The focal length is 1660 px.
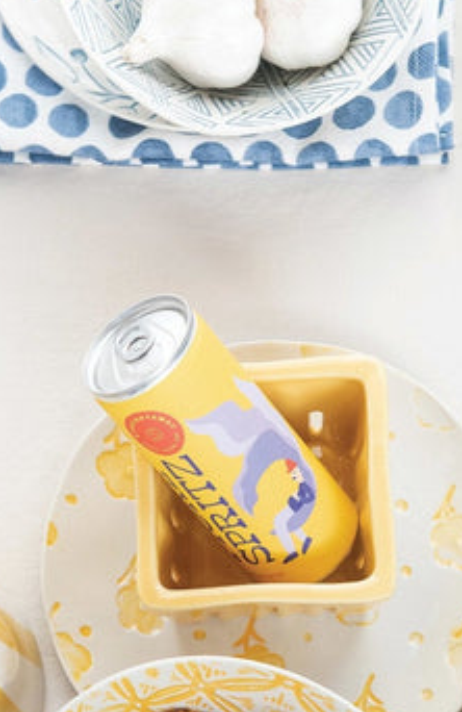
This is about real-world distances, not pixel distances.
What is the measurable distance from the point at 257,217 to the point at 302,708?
10.9 inches

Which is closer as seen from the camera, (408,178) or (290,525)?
(290,525)

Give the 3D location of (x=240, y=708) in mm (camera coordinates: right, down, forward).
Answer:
(5, 165, 766)

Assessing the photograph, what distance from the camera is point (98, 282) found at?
0.90 metres

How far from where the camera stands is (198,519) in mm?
802

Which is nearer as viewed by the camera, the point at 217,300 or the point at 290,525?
the point at 290,525

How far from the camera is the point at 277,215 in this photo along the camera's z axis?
2.95 feet

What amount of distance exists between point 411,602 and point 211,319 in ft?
0.61

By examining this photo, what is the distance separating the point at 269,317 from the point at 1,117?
18 cm

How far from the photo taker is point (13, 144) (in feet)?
2.88

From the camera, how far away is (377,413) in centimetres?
76

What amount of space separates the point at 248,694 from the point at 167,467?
0.12m

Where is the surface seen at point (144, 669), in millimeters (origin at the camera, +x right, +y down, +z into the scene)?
(-39, 141, 740)

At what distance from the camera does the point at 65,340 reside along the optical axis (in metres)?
0.89

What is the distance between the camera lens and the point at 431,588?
837 mm

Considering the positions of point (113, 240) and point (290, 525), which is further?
point (113, 240)

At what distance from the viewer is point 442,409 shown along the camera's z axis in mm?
850

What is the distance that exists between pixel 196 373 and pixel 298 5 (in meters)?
0.24

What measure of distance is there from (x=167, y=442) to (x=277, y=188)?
24 cm

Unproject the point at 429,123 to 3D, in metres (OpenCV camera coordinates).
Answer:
(0.10, -0.12, 0.88)

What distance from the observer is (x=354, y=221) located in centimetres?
90
